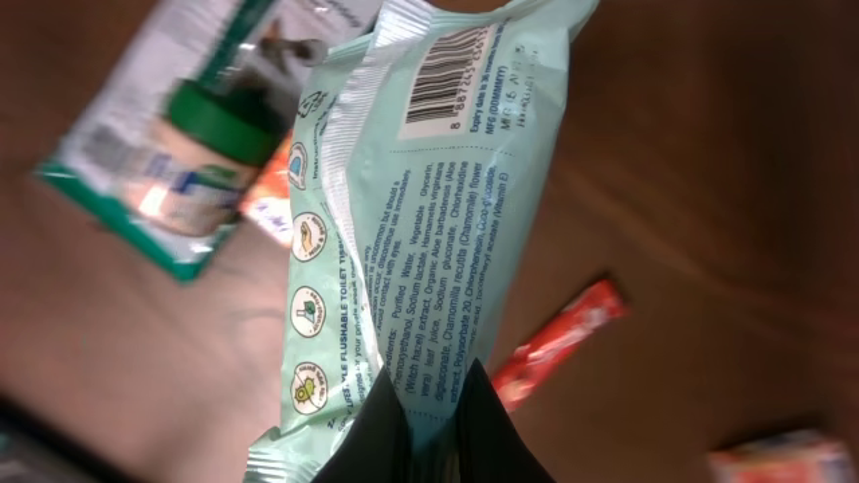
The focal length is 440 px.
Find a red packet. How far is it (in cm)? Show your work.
Position in the image: (597, 306)
Edges: (544, 329), (567, 356)
Size in the image = √((567 - 544)² + (356 - 329)²) = 35 px
Actual size ≈ 2.7 cm
Distance from the camera = focal length × actual size / size in the image = 440 × 2.7 / 35 = 33.9 cm
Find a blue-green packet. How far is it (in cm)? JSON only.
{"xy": [434, 101], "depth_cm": 9.4}
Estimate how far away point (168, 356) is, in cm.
34.9
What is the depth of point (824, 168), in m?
0.31
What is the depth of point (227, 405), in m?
0.35
